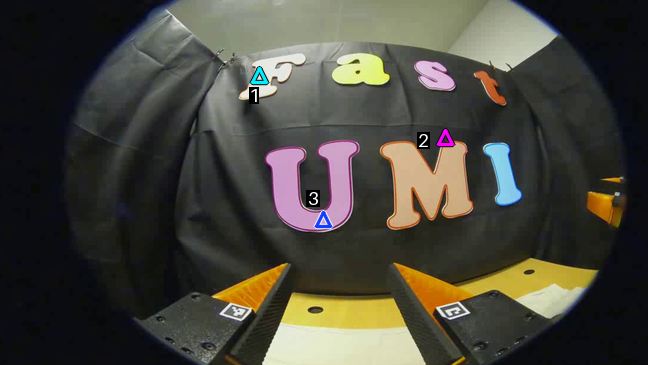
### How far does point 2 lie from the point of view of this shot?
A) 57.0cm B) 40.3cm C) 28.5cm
A) 57.0cm

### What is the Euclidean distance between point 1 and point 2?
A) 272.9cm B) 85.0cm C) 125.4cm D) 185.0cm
B) 85.0cm

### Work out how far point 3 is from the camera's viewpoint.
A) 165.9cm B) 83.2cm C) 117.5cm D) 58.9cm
D) 58.9cm

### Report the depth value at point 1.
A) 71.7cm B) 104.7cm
A) 71.7cm

